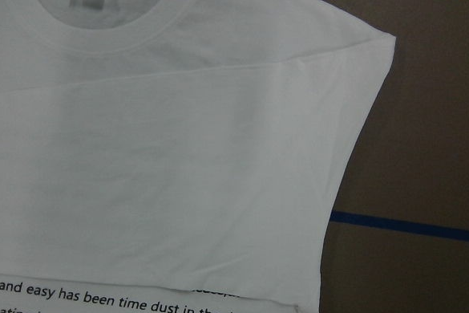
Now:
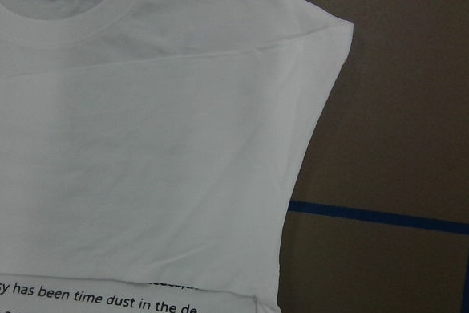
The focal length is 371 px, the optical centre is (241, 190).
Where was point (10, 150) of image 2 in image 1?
[57, 158]
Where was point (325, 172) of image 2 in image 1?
[366, 183]
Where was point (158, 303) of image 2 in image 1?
[201, 311]
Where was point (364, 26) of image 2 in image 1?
[406, 36]
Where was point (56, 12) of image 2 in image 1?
[102, 22]
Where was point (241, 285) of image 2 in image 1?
[283, 293]
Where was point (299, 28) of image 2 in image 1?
[342, 40]
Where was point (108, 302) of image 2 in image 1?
[153, 308]
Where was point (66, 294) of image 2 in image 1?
[111, 300]
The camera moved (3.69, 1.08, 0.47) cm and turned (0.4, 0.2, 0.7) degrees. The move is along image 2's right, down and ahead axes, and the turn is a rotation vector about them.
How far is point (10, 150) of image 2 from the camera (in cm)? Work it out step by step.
Same point in image 1: (57, 158)
Lens distortion: small
Corrected for the turn = (57, 158) rotated by (-0.4, -0.2, -0.7) degrees = (55, 163)
Parallax in x = 55 - 10 = 45 px
Pixels from centre = 55 - 241 = -186 px
Depth = (focal length × move right - pixels from centre × move ahead) / parallax = (371 × 3.69 - (-186) × 0.47) / 45 = (1368.99 - (-87.42)) / 45 = 1456.41 / 45 = 32.4 cm
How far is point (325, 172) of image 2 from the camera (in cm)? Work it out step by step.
Same point in image 1: (366, 183)
Lens distortion: small
Corrected for the turn = (366, 183) rotated by (-0.4, -0.2, -0.7) degrees = (364, 184)
Parallax in x = 364 - 325 = 39 px
Pixels from centre = 364 - 241 = 123 px
Depth = (focal length × move right - pixels from centre × move ahead) / parallax = (371 × 3.69 - 123 × 0.47) / 39 = (1368.99 - 57.81) / 39 = 1311.18 / 39 = 33.6 cm
